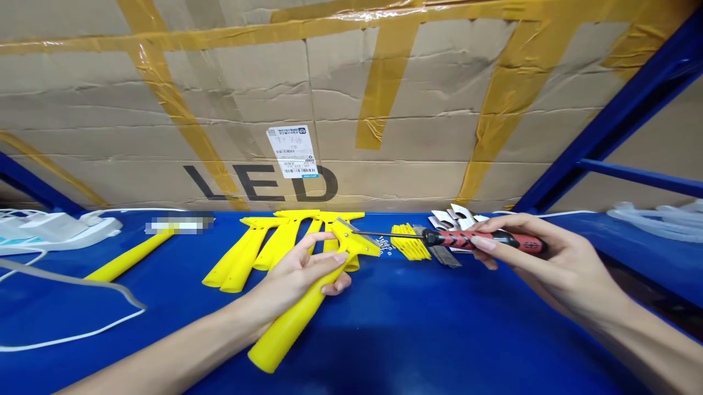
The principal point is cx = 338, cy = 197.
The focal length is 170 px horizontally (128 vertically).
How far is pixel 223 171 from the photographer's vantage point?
37.7 centimetres

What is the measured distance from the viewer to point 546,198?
14.11 inches

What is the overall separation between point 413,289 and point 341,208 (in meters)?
0.25

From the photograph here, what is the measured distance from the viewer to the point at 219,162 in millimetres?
364

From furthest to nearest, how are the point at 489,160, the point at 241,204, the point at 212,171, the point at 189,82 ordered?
the point at 241,204 > the point at 212,171 > the point at 489,160 > the point at 189,82

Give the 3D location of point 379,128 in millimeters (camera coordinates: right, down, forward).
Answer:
(68, -151, 285)

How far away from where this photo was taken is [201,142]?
33.0 centimetres

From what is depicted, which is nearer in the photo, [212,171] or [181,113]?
[181,113]

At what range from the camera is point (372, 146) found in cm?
30.8

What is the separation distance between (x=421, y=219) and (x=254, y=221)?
373 millimetres

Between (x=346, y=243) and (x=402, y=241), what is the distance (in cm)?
13.7

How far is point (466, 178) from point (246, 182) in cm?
47.3

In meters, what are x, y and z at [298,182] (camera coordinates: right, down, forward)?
(-0.085, -0.045, 0.383)

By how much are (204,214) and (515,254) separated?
602 millimetres

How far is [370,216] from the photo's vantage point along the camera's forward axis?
401 millimetres

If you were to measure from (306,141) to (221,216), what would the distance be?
1.117ft

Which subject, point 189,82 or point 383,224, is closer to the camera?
point 189,82

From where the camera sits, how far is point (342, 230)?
0.773ft

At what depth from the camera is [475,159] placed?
32.6 centimetres

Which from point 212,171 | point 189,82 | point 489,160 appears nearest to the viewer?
point 189,82

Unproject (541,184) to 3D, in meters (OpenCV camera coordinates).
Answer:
(0.414, -0.037, 0.351)

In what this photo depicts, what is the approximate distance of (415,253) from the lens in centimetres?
29.8
